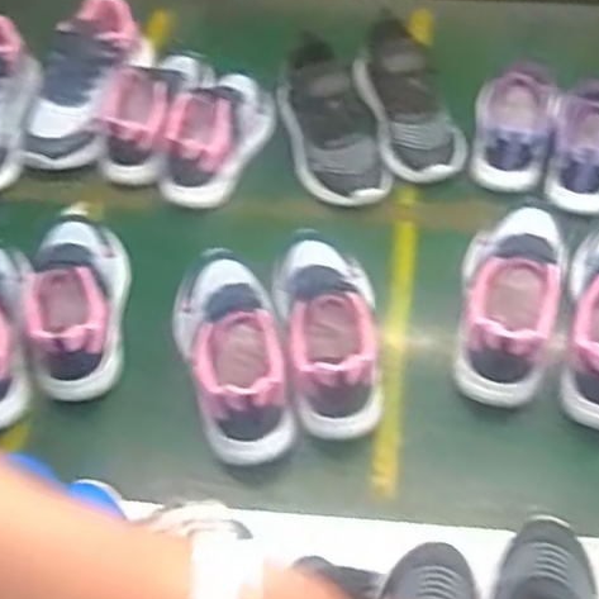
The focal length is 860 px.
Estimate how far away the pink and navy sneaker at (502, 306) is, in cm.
83.5
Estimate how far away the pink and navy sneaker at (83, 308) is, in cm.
85.6
